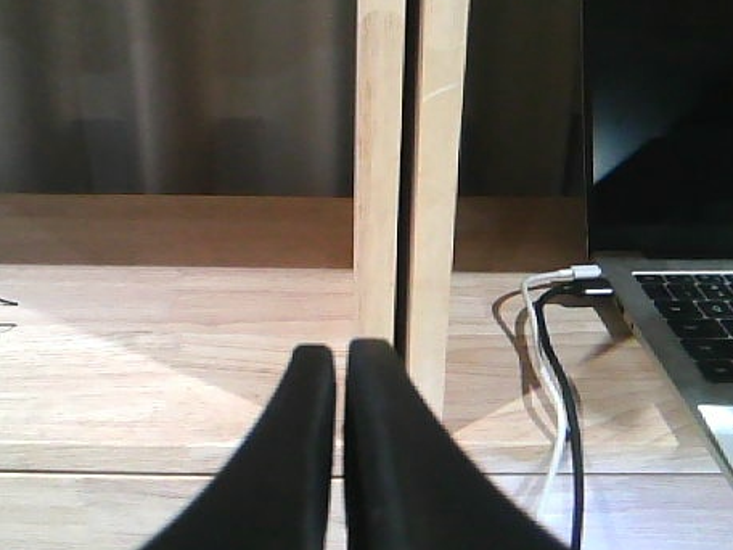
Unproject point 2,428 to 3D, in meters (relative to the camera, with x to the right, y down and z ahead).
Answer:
(-0.179, 0.075, 0.398)

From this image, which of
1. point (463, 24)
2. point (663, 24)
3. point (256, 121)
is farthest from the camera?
point (256, 121)

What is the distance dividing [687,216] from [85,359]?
39.7cm

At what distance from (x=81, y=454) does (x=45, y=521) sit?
4.7 cm

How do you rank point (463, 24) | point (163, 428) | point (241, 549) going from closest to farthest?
1. point (241, 549)
2. point (463, 24)
3. point (163, 428)

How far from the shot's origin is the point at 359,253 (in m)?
0.347

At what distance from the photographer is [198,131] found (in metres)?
0.710

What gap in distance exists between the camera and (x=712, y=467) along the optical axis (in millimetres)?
409

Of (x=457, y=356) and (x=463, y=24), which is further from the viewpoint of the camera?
(x=457, y=356)

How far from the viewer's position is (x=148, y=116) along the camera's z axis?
2.285 ft

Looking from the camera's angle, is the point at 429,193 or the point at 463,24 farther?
the point at 429,193

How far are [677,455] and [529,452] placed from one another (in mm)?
72

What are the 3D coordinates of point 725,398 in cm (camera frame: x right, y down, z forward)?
(17.9, 6.1, 41.5)

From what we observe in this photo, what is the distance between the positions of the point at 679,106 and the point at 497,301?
18.8 centimetres

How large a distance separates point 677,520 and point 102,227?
42.7cm

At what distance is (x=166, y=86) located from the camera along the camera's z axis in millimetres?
688

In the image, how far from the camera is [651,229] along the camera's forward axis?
549mm

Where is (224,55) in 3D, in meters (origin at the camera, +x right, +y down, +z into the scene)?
(-0.125, -0.192, 0.681)

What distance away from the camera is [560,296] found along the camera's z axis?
52.2 centimetres

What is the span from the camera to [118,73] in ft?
2.236

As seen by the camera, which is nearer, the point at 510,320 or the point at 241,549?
the point at 241,549

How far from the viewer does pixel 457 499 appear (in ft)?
0.258

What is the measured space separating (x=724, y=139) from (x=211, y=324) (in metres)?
0.365
